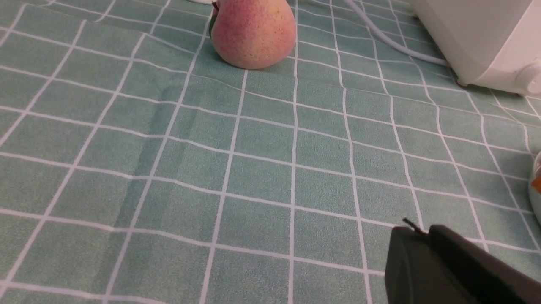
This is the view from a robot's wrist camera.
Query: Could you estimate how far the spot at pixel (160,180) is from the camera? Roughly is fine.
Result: 24 centimeters
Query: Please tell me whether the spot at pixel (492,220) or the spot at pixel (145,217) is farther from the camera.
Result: The spot at pixel (492,220)
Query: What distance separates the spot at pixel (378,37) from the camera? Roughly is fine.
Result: 47 centimeters
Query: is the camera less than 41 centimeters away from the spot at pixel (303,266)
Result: Yes
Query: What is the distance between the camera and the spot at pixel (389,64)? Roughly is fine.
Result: 44 centimeters
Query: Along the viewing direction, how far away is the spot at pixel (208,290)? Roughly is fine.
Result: 20 centimeters
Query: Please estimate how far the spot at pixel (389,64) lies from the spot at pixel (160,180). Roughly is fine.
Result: 31 centimeters
